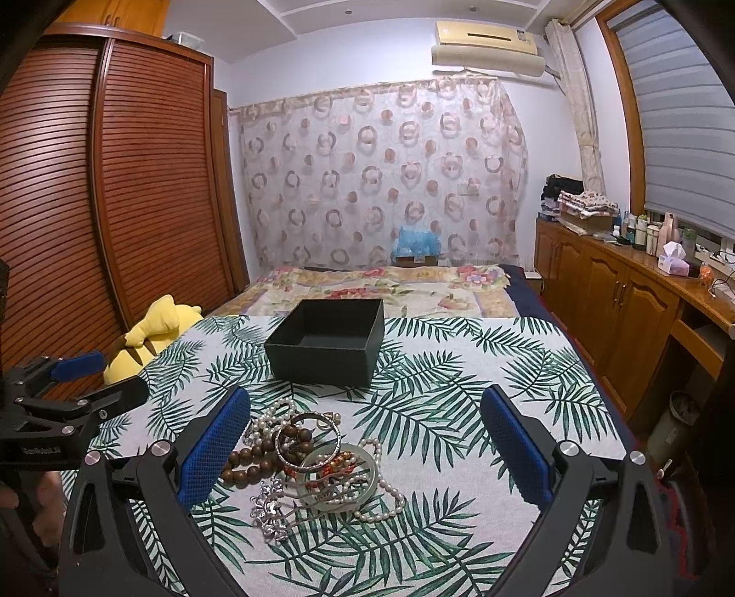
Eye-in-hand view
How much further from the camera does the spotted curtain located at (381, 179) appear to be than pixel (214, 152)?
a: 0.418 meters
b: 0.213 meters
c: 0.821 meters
c
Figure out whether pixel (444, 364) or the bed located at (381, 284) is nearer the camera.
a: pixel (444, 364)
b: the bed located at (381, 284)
a
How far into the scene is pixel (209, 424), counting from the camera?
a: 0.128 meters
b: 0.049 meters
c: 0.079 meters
c
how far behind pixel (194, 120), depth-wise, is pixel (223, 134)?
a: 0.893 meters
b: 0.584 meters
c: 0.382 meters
a
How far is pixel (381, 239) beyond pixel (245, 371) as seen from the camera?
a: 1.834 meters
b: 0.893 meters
a
